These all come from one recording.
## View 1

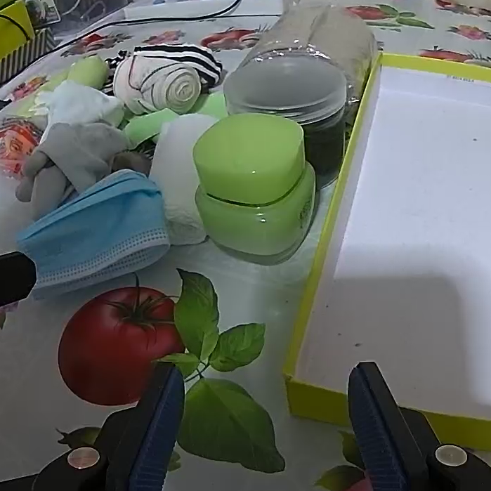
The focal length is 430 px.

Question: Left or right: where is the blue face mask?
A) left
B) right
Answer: A)

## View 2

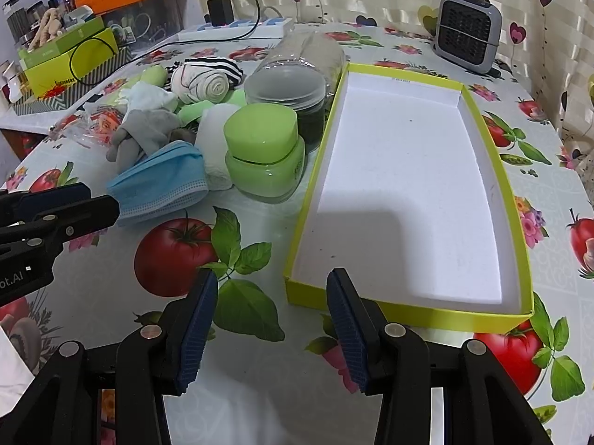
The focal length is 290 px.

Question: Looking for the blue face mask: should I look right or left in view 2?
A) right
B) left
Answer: B)

